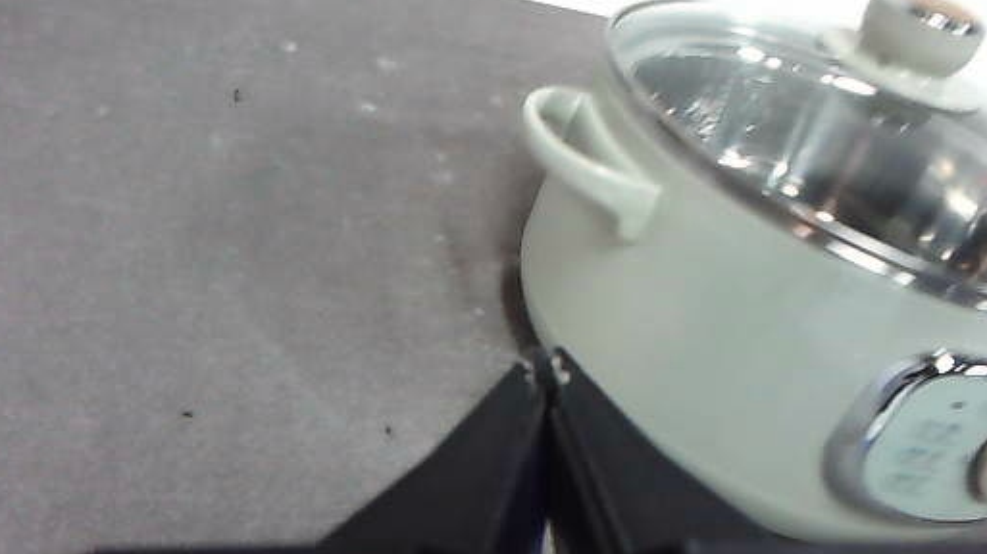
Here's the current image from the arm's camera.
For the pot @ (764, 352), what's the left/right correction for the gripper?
Right by 2.9 in.
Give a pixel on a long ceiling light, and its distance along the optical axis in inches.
Not in view.
